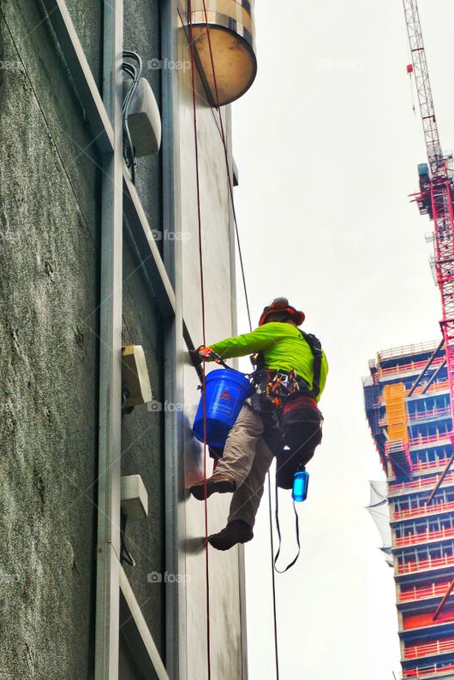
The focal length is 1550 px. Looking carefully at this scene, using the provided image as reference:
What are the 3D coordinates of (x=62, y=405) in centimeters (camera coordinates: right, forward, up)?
(-69, 650, -27)

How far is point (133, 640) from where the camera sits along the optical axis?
7.13 metres

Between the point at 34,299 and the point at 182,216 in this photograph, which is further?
the point at 182,216

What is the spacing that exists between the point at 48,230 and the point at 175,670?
2.68 meters

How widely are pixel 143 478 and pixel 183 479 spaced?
95 cm

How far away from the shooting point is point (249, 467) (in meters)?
9.52

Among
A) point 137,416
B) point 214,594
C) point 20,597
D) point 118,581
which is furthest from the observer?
point 214,594

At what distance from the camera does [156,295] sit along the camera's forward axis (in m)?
9.09

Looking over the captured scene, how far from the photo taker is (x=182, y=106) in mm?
11059

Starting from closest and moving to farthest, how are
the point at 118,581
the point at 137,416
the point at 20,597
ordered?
the point at 20,597
the point at 118,581
the point at 137,416

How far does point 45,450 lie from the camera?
6120 millimetres

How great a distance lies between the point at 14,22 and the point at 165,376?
3.22m

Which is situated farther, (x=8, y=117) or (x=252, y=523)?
(x=252, y=523)

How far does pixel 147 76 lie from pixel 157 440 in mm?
2746

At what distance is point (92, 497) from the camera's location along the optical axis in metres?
6.84

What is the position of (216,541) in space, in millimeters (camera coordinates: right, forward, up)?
(-63, 9049, -1185)

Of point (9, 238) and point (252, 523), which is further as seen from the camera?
point (252, 523)

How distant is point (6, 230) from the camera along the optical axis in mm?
5911

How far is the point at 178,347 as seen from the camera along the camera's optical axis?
937 centimetres

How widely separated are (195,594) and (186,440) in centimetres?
99

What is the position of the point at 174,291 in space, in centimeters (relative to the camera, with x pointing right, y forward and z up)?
(-32, 948, 30)

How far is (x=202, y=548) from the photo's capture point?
949cm

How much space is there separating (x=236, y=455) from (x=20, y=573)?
407 cm
